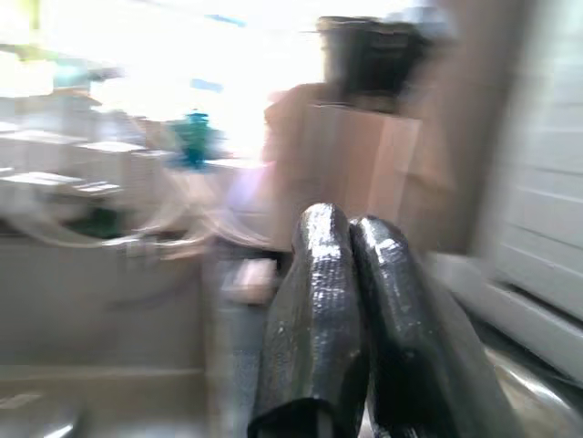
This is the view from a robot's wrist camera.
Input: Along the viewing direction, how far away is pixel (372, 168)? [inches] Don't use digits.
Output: Sixteen inches.
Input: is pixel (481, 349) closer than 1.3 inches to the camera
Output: No.
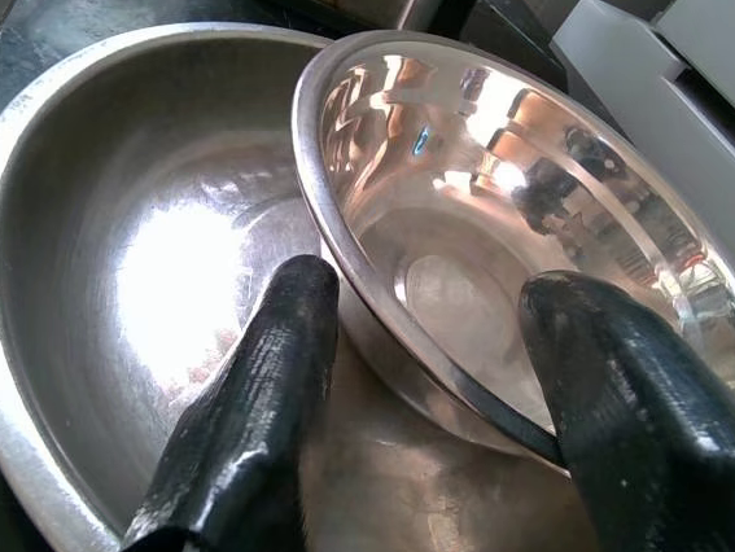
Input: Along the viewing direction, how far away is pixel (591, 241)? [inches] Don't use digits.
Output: Seven inches.
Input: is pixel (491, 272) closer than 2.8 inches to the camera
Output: No.
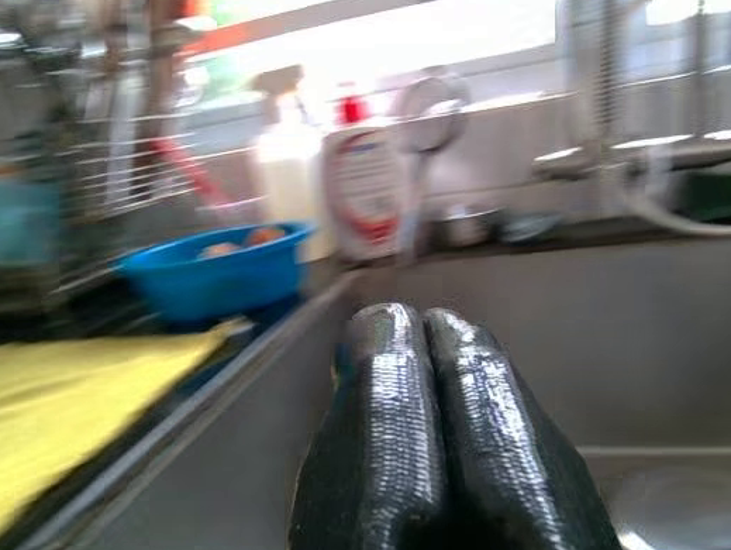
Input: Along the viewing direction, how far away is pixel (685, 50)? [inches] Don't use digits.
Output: Twenty inches.
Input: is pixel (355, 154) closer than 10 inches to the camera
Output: No.
